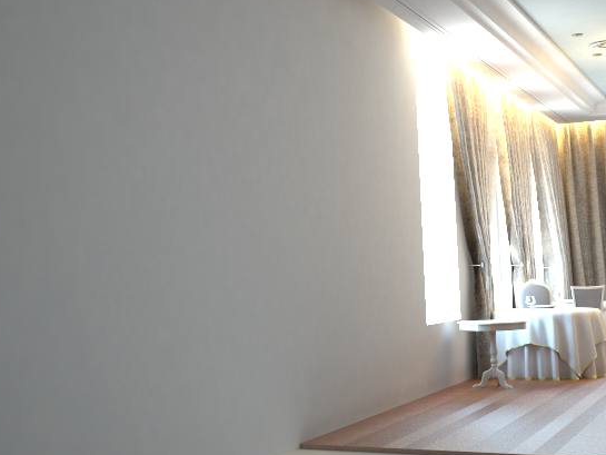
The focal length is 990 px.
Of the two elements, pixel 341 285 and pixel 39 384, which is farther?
pixel 341 285

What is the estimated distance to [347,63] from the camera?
376 inches

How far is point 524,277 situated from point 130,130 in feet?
33.1

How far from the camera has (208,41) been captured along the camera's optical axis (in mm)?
7116

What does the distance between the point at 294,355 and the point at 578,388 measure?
459cm

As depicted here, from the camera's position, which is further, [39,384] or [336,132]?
[336,132]

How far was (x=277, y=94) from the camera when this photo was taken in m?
8.11

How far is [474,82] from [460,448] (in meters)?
6.83

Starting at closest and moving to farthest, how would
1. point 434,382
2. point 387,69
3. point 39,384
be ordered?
point 39,384 → point 387,69 → point 434,382

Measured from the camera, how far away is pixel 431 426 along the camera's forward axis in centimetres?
889

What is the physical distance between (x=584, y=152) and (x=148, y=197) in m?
13.6

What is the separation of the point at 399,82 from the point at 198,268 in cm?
485

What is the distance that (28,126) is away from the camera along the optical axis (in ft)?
17.4

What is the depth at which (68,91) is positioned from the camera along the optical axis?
5636 mm

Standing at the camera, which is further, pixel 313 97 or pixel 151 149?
pixel 313 97

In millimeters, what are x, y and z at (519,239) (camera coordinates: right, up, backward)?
(3319, -181, -15156)

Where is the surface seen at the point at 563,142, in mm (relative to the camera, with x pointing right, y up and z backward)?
(4872, 1583, -18394)

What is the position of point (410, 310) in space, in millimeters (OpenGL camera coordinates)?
(1175, -902, -10852)

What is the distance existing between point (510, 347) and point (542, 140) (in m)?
5.43

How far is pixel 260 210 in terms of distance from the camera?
775 cm

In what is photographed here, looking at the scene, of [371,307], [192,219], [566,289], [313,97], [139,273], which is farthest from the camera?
[566,289]

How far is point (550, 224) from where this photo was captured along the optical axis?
17111 millimetres

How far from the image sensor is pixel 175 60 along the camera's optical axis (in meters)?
6.69
